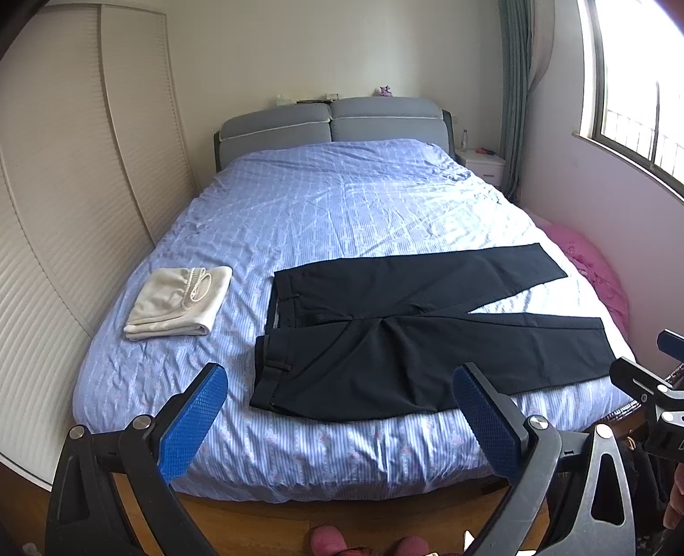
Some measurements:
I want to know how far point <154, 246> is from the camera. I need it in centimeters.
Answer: 169
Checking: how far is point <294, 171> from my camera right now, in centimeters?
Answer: 149
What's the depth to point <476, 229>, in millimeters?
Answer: 908
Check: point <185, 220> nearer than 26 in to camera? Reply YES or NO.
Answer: NO
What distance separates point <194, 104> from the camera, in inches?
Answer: 72
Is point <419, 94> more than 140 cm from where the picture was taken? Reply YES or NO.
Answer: YES
